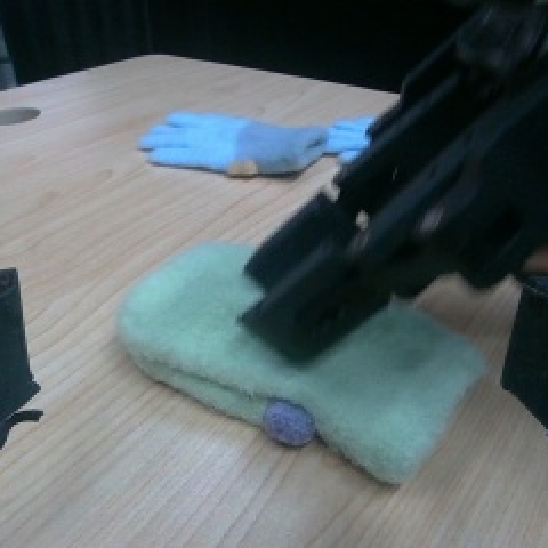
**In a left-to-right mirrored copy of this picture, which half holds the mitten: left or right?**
left

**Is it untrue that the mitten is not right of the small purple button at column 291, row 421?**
yes

